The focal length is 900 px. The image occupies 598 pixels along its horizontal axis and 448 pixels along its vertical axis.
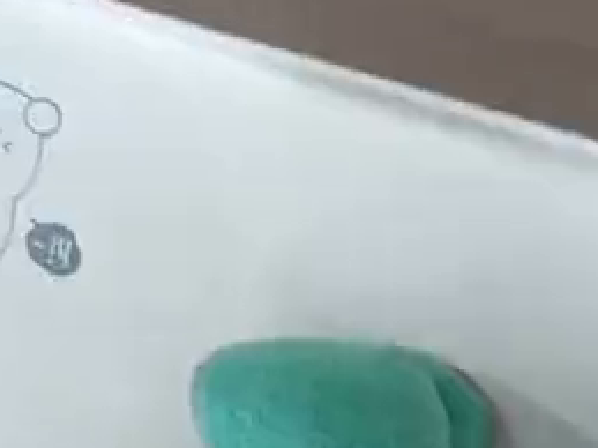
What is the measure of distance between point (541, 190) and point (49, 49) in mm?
182

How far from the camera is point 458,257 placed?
0.204 metres

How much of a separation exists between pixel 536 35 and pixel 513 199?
0.122ft

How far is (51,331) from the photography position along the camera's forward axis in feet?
0.947

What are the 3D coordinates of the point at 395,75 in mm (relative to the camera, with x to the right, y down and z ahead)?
(24, -36, 222)

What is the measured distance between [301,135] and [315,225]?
0.080ft

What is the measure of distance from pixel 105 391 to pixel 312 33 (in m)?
0.122

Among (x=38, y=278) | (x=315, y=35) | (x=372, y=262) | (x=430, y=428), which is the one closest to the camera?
(x=430, y=428)

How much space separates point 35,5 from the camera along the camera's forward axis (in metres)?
0.312

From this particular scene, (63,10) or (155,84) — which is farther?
(63,10)

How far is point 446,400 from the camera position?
18.3 centimetres

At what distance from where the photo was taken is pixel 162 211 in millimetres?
265

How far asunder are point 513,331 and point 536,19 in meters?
0.070

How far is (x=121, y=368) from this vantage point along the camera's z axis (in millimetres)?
268

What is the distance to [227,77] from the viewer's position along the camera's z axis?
0.256 meters

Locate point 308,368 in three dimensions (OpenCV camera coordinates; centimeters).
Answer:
(0.2, 3.3, 20.0)

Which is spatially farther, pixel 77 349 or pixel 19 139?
pixel 19 139

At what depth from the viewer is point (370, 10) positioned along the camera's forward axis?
229 millimetres

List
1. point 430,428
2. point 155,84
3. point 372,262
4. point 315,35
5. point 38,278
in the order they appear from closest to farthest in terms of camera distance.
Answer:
point 430,428 < point 372,262 < point 315,35 < point 155,84 < point 38,278

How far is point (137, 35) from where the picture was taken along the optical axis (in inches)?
11.04

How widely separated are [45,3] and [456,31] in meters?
0.157

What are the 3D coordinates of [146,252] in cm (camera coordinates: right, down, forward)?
(-4.4, 0.9, 26.7)
